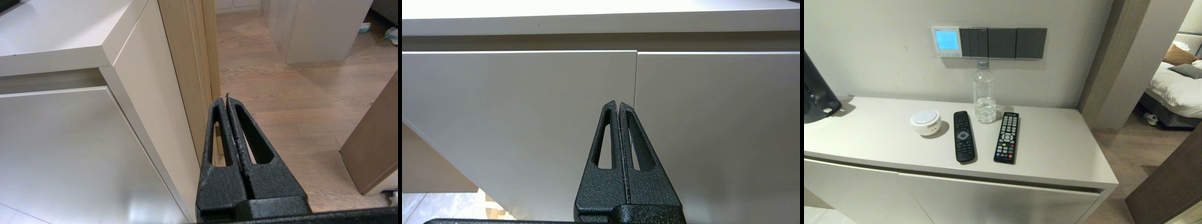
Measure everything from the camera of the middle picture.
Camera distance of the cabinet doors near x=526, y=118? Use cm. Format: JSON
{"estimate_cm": 38.5}
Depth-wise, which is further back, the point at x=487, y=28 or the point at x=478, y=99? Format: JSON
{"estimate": "point at x=478, y=99"}
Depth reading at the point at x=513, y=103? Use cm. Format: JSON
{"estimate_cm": 36.0}
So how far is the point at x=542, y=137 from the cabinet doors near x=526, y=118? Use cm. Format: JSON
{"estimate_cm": 5.9}
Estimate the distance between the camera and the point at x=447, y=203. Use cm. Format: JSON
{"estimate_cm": 102.1}
